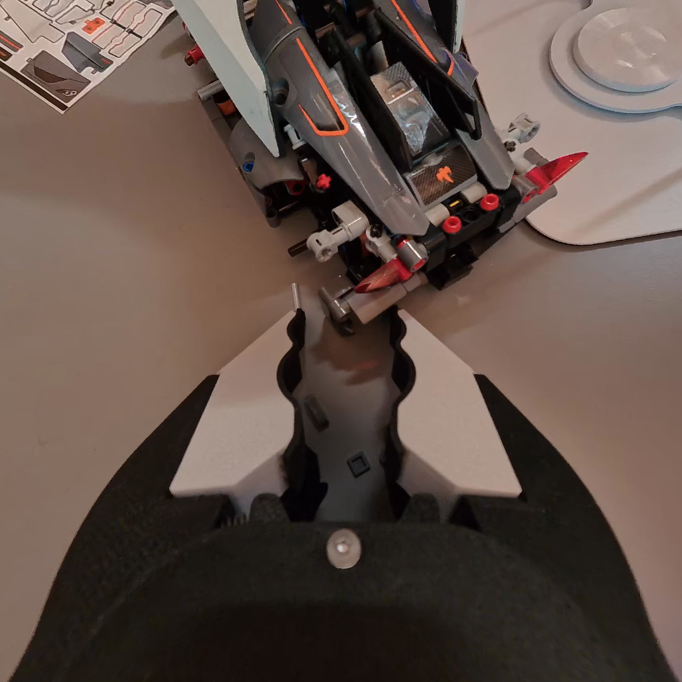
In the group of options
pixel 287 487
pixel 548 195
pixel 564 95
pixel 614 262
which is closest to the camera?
pixel 287 487

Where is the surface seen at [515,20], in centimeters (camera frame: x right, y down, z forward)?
(11.4, -20.9, 19.2)

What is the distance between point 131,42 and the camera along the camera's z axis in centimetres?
22.4

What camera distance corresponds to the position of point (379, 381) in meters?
0.148

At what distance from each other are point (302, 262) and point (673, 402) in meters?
0.188

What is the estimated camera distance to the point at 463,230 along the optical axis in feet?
0.339

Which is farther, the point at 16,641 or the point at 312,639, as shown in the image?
the point at 16,641

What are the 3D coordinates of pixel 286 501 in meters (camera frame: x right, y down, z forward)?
(-0.025, 0.072, 0.138)

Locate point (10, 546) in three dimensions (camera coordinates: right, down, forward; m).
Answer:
(-0.153, 0.095, 0.144)

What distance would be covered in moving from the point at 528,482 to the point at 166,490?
75 millimetres

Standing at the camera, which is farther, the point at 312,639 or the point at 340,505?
the point at 340,505

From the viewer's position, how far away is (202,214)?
0.182 meters

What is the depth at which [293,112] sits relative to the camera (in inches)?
4.37

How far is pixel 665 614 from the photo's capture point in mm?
114

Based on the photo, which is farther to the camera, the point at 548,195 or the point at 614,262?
the point at 614,262

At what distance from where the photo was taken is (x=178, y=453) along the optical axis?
0.228ft

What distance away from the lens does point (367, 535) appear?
0.168ft

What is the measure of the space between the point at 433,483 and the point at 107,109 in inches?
11.73

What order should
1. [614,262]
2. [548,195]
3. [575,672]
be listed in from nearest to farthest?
[575,672] < [548,195] < [614,262]

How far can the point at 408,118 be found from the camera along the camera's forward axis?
0.101 meters

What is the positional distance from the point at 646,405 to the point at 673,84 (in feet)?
0.601

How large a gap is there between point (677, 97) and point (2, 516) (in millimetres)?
409

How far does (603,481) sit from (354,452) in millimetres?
108
